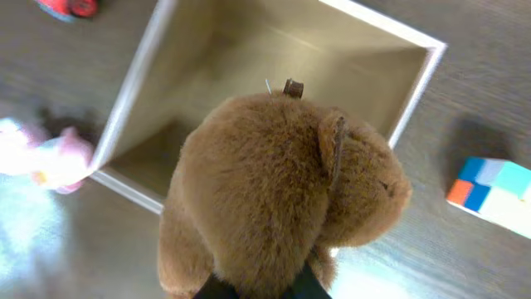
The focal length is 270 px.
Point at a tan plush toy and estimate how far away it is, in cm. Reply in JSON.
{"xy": [290, 189], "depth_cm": 7.5}
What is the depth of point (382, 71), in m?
0.254
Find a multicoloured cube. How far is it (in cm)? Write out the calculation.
Pixel: (491, 189)
Edges: (487, 219), (512, 162)
Size in the image = √((512 − 487)² + (219 − 162)²) = 62 px
True size ≈ 5.1 cm
Distance = focal length × true size / size in the image = 270 × 5.1 / 62 = 22.2 cm
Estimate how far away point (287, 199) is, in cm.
7.4
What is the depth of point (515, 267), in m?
0.268
